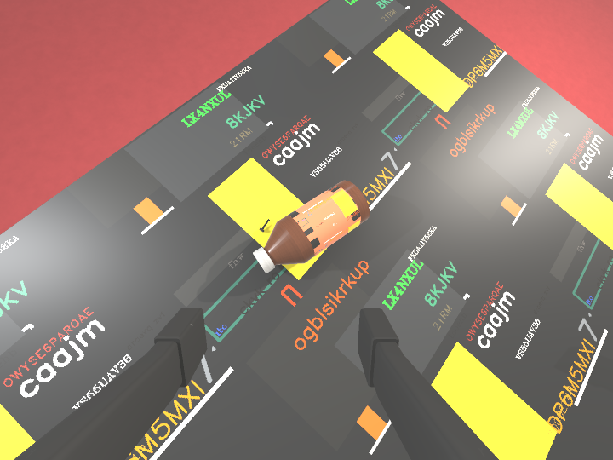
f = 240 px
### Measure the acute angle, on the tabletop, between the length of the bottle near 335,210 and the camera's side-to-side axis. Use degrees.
35°

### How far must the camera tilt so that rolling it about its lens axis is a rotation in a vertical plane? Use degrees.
74°

